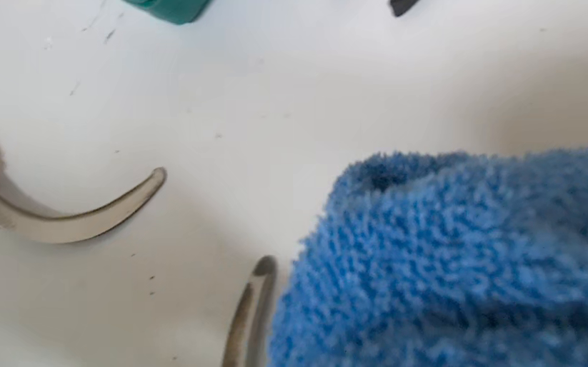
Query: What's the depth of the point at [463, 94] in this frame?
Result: Around 0.180 meters.
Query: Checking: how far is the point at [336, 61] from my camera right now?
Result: Around 0.218 meters.
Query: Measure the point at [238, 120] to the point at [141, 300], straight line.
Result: Around 0.096 meters.
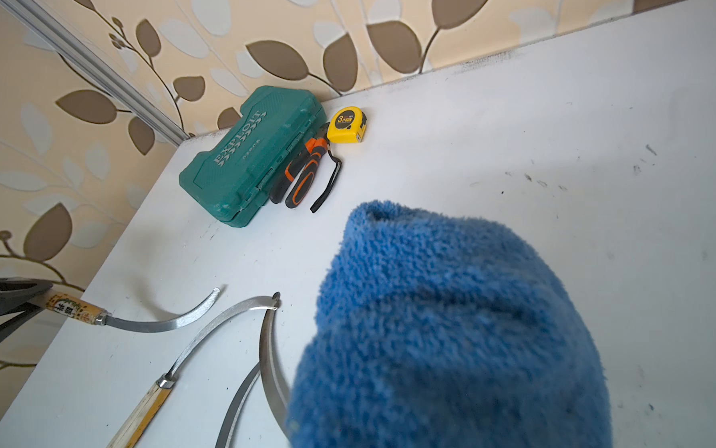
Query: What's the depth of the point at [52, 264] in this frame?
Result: Around 0.565 meters.
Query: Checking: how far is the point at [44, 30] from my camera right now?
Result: Around 0.533 meters.
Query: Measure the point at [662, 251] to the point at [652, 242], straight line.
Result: Around 0.008 meters.
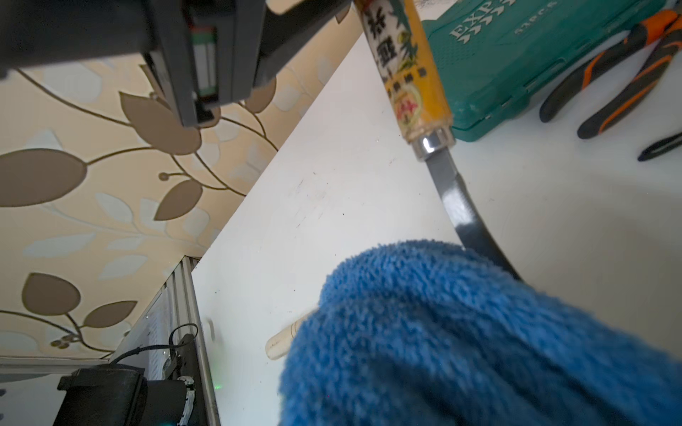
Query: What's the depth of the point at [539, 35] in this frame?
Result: Around 0.218 meters.
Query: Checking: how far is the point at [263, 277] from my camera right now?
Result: Around 0.380 meters.
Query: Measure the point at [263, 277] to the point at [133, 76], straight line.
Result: Around 0.405 meters.
